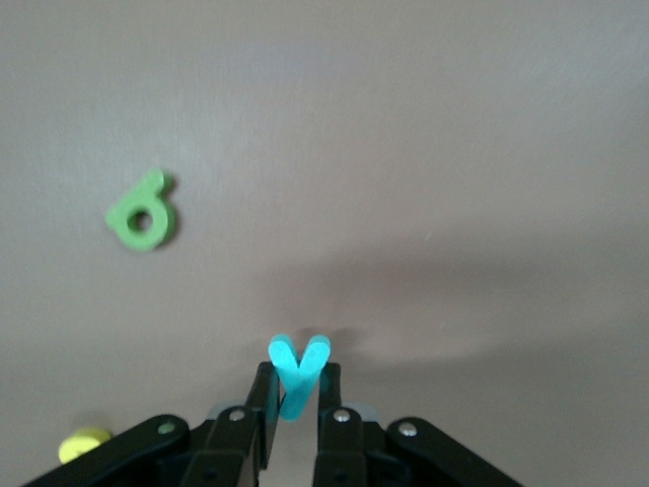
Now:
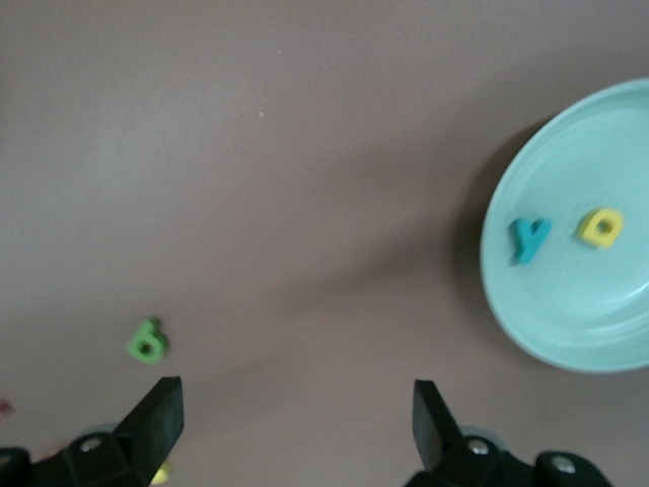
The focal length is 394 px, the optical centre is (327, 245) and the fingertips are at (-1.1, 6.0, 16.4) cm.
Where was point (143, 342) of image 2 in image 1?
[140, 207]
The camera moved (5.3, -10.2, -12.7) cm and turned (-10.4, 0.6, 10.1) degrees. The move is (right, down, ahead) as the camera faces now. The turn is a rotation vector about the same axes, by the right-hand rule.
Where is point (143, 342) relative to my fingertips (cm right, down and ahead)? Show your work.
Match in image 1: (140, 207)
Lens distortion: small
Corrected for the turn = (140, 207) rotated by (10.4, -0.6, -10.1) degrees = (119, 168)
Shift in y = 168 - 342 = -174 px
Pixels from centre = 168 - 245 = -77 px
Depth = (focal length · move down - pixels from centre · move ahead) / shift = (394 · (-10.2) - (-77) · (-12.7)) / (-174) = (-4018.8 - 977.9) / (-174) = -4996.7 / (-174) = 28.7 cm
Right of the camera = (x - centre x) · depth / focal length = (143 - 327) · 28.7 / 394 = -13.4 cm
Down from the camera = (y - centre y) · depth / focal length = (342 - 245) · 28.7 / 394 = 7.1 cm
Offset = (right, down, depth) - fingertips = (-13.4, 7.1, 28.7) - (-1.1, 6.0, 16.4) = (-12.3, 1.1, 12.3) cm
Would the fingertips close on that exact spot? no
